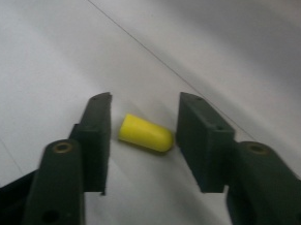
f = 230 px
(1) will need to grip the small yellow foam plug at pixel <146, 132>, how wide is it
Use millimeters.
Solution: 11 mm.
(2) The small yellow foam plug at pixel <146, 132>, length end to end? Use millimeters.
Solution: 25 mm.
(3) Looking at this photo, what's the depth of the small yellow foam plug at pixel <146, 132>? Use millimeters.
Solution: 100 mm.
